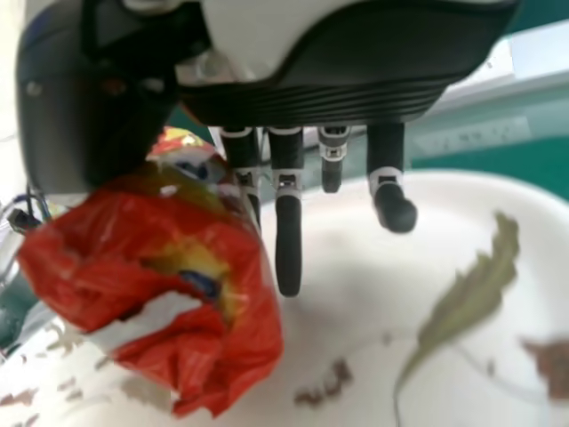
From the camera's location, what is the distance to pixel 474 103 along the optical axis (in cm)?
48.4
